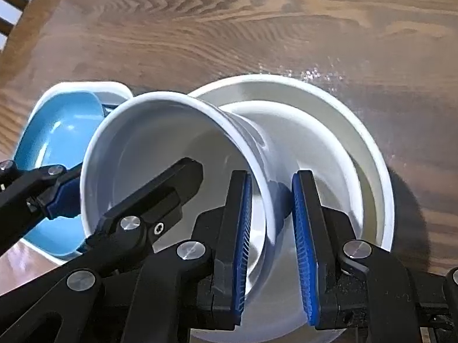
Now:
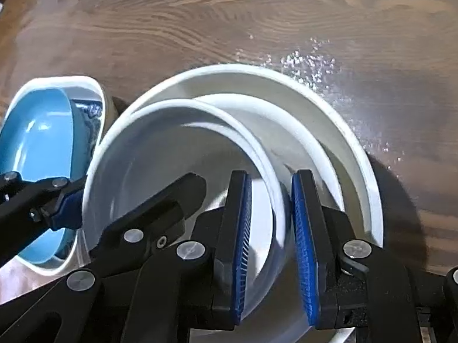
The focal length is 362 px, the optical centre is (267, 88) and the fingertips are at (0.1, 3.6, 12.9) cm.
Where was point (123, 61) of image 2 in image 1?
[149, 71]
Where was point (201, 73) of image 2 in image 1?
[225, 84]
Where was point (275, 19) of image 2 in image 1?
[295, 38]
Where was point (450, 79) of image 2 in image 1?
[449, 95]
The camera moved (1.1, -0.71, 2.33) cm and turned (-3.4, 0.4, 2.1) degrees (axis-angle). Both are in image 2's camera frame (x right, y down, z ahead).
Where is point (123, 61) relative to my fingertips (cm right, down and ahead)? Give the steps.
In image 1: (149, 71)
Lens distortion: too large to triangulate
Depth ≈ 26.8 cm
Right of the camera ≈ -11.4 cm
Down from the camera ≈ -2.2 cm
Offset = (right, down, depth) - fingertips = (-11.4, -2.2, 26.8) - (0.1, 3.6, 12.9) = (-11.5, -5.8, 13.9) cm
Between the fingers? no
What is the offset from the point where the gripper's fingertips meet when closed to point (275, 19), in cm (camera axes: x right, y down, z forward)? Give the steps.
In image 1: (295, 38)
Lens distortion: small
Without the rotation = (295, 38) rotated by (3.4, -0.4, -2.1) degrees = (290, 15)
Shift in x = 290 - 275 = 15 px
Pixels from centre = 290 - 267 = 23 px
Depth = (focal length * move right - pixels from centre * move ahead) / shift = (362 * 1.1 - 23 * 2.33) / 15 = (398.2 - 53.59) / 15 = 344.61 / 15 = 23.0 cm
Right of the camera = (x - centre x) * depth / focal length = (275 - 267) * 23.0 / 362 = 0.5 cm
Down from the camera = (y - centre y) * depth / focal length = (19 - 88) * 23.0 / 362 = -4.4 cm
Offset = (right, down, depth) - fingertips = (0.5, -4.4, 23.0) - (0.1, 3.6, 12.9) = (0.4, -8.0, 10.1) cm
Between the fingers? no
